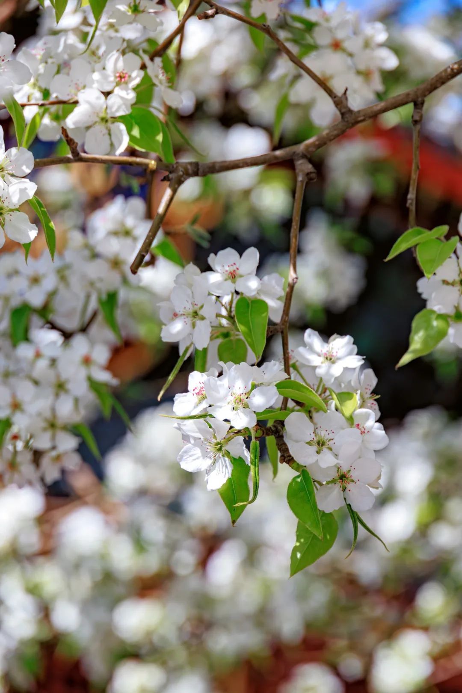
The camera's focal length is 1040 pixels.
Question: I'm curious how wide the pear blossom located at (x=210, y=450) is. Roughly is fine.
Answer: 25 mm

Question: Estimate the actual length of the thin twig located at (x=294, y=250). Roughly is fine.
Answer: 102 mm

